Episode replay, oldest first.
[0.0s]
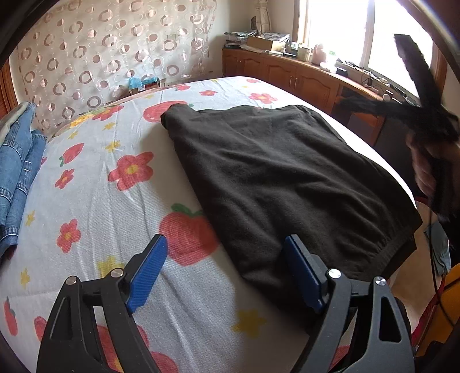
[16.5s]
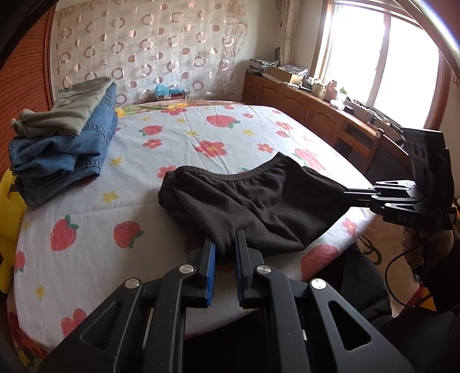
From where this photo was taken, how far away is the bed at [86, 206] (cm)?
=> 18.0 cm.
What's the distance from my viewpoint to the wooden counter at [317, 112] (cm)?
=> I'd estimate 127.0 cm.
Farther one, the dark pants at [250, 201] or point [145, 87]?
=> It's point [145, 87].
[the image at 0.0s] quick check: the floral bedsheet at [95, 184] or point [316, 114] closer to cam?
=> It's the floral bedsheet at [95, 184].
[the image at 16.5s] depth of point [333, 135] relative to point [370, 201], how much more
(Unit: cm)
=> Something like 104.0 cm.
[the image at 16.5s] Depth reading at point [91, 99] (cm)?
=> Approximately 18.3 cm.
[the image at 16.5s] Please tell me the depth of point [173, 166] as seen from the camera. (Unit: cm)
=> About 25.8 cm from the camera.
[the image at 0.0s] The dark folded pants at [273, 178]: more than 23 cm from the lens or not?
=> No.
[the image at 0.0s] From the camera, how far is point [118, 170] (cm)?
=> It's about 16.8 cm away.
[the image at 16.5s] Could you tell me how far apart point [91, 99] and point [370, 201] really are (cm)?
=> Approximately 40.0 cm.
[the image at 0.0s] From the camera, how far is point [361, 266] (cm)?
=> About 9.6 cm from the camera.
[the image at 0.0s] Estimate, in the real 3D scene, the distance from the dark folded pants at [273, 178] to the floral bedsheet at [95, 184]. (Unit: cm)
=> 18.3 cm
